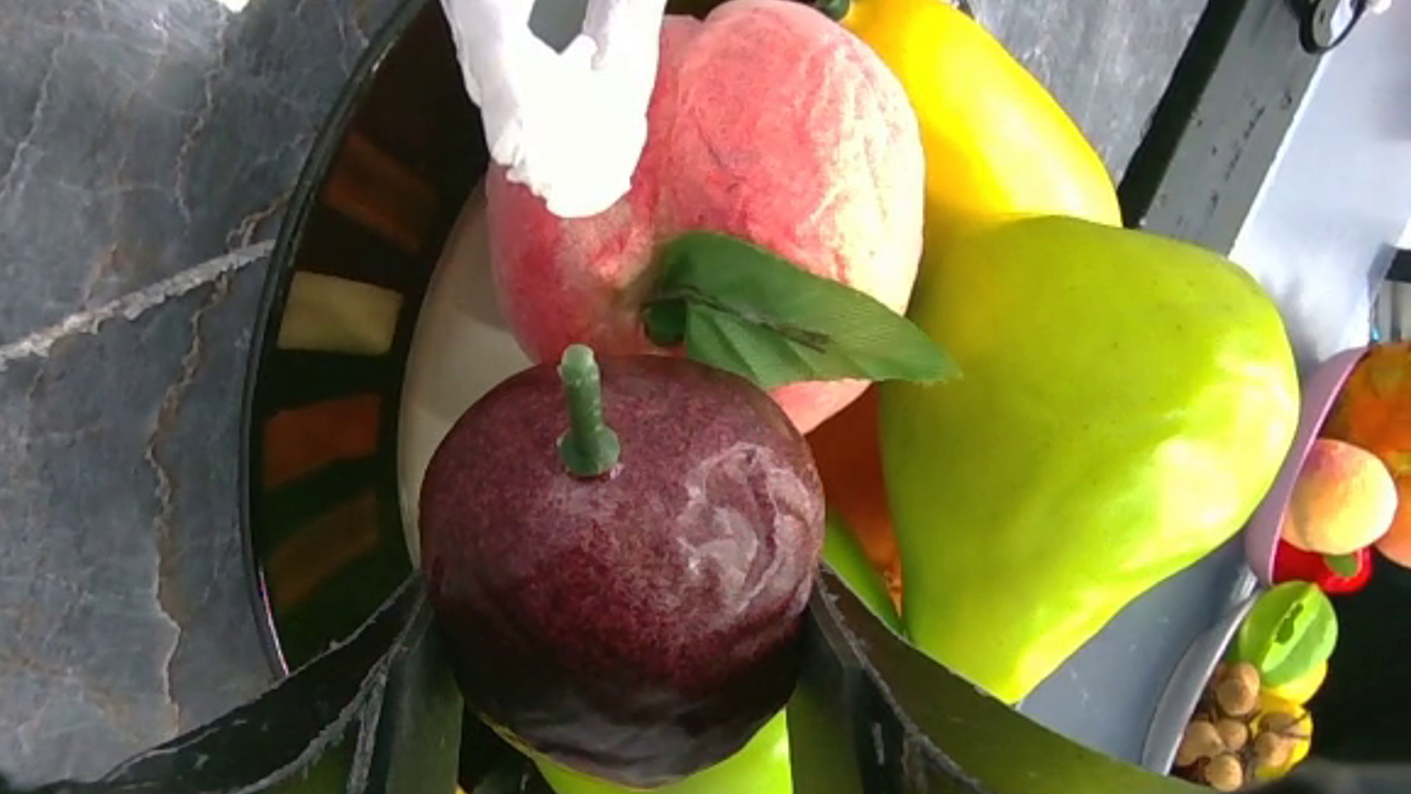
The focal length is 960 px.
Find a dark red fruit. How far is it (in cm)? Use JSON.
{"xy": [655, 497], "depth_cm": 11.0}
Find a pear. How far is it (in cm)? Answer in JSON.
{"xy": [1070, 462], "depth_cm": 14.2}
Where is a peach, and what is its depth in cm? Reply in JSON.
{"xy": [789, 118], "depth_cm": 12.7}
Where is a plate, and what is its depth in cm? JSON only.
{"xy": [316, 414], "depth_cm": 14.7}
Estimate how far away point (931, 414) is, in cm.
15.3
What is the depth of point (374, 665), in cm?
10.5
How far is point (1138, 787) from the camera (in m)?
0.070
